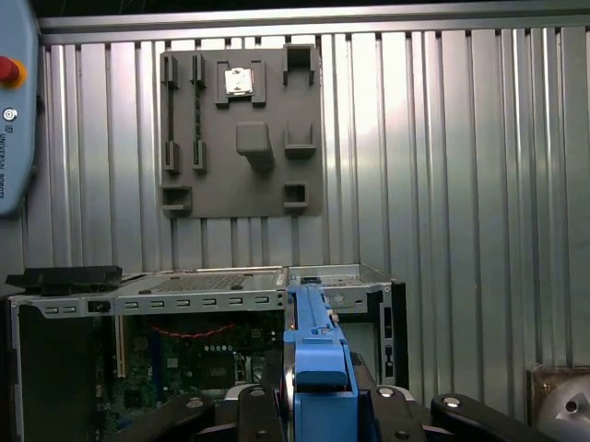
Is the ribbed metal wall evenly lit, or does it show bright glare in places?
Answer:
It shows bright glare in places.
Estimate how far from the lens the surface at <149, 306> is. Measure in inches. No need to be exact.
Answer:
12
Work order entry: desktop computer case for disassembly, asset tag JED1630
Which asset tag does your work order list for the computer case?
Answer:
JED1630
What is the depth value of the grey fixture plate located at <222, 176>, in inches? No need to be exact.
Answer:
18
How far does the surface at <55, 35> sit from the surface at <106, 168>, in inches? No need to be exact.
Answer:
7
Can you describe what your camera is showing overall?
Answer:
An open metal computer case with a green circuit board inside stands in front of a ribbed metal wall. A grey plate with several holders is mounted on the wall above it, and a blue gripper part reaches in from the bottom. Part of a light-blue device with a red button shows at the upper left.
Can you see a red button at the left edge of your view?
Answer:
Yes, on the light-blue device.
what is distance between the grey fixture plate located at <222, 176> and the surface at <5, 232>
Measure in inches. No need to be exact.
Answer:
12
